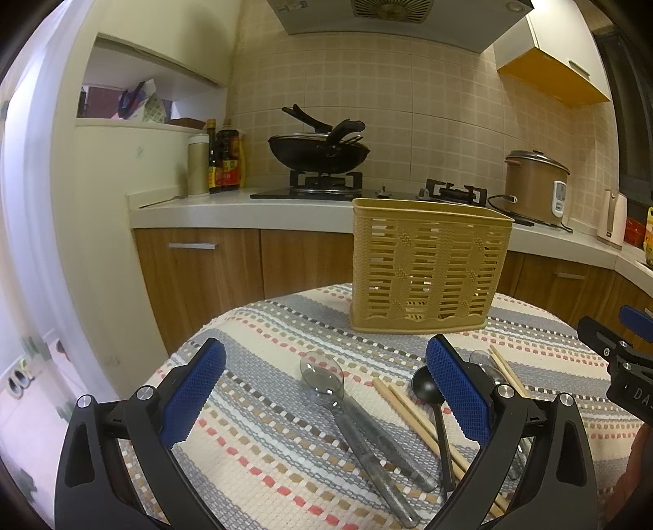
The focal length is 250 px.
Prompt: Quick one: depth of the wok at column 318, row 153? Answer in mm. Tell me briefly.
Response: The wok at column 318, row 153 sits about 601mm away.

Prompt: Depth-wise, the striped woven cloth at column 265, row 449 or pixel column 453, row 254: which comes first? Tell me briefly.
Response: The striped woven cloth at column 265, row 449 is nearer the lens.

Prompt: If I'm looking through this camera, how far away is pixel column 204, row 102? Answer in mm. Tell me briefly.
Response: The camera is 879mm from pixel column 204, row 102.

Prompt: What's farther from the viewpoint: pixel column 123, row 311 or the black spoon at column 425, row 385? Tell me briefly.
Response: Probably pixel column 123, row 311.

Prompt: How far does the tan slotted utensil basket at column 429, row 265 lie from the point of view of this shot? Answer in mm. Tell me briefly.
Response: I'd estimate 246mm.

